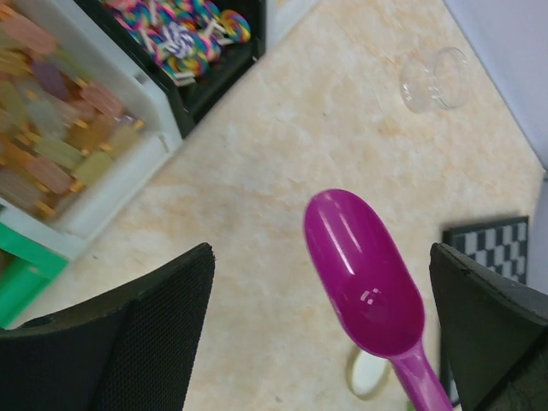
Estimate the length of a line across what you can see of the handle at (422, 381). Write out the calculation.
Real size ≈ 2.3 cm
Edges: (405, 390), (435, 376)
Size in pixels = √((435 - 405)² + (390 - 376)²) = 33 px
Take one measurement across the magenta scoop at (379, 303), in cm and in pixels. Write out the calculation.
Real size ≈ 5.7 cm
Edges: (341, 322), (415, 286)
Size in pixels = √((415 - 341)² + (322 - 286)²) = 82 px
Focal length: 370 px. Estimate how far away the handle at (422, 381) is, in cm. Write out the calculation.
Depth = focal length · real size / size in pixels = 370 · 2.3 / 33 = 25.8 cm
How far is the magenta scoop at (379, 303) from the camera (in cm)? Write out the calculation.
Depth = focal length · real size / size in pixels = 370 · 5.7 / 82 = 25.7 cm
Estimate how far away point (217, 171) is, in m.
0.359
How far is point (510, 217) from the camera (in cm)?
78.8
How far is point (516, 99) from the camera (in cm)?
75.6
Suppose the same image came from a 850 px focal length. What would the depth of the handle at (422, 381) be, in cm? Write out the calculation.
Depth = focal length · real size / size in pixels = 850 · 2.3 / 33 = 59.2 cm
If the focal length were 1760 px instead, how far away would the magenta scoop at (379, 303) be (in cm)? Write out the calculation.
Depth = focal length · real size / size in pixels = 1760 · 5.7 / 82 = 122.3 cm
